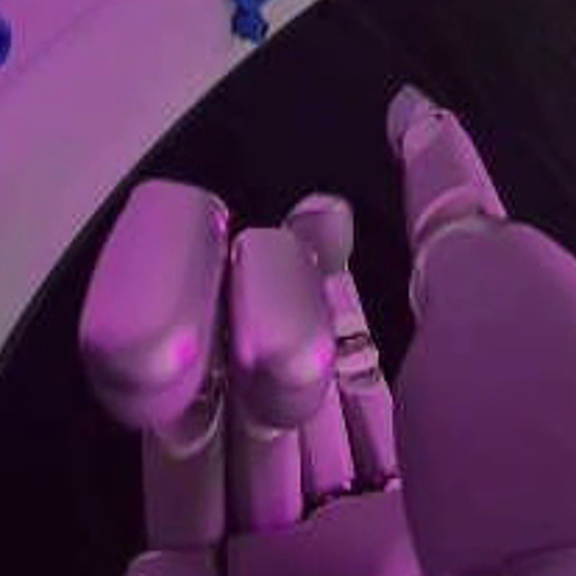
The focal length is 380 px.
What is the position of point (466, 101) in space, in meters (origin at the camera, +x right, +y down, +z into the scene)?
(0.400, -0.358, 0.762)

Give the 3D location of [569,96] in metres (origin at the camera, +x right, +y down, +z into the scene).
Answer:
(0.833, -0.491, 0.858)

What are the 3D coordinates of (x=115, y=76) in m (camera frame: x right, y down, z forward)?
(-0.095, -0.084, 0.181)

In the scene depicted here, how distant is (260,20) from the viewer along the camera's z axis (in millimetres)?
237

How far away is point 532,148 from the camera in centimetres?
76.3

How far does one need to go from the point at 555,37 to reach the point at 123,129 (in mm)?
1376

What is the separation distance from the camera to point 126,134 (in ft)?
0.711

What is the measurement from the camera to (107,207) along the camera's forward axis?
0.238m

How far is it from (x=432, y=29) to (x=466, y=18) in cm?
16.0

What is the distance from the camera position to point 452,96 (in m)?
0.759

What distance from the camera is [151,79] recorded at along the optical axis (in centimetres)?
20.8

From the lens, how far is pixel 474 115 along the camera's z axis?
2.473ft

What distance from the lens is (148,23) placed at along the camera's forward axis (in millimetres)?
178

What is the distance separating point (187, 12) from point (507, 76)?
3.135ft

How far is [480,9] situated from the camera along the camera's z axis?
888mm
